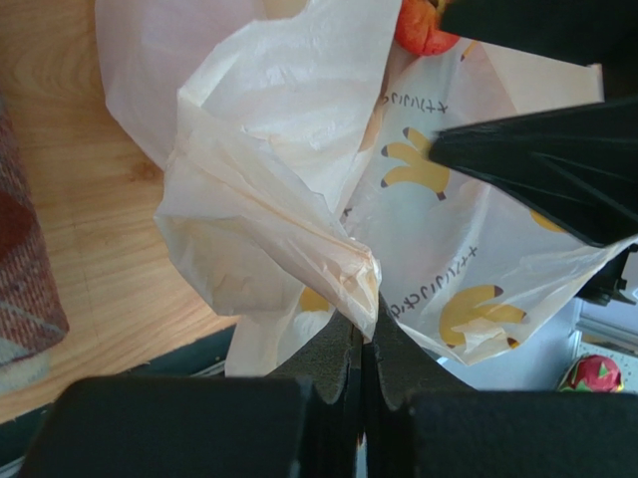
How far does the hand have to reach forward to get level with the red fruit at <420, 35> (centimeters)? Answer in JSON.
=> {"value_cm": 24.3}
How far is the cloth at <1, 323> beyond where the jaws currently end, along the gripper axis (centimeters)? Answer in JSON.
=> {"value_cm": 0.5}
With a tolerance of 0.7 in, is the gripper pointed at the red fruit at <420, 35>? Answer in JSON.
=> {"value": false}
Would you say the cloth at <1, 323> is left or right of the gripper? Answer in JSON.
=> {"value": "left"}
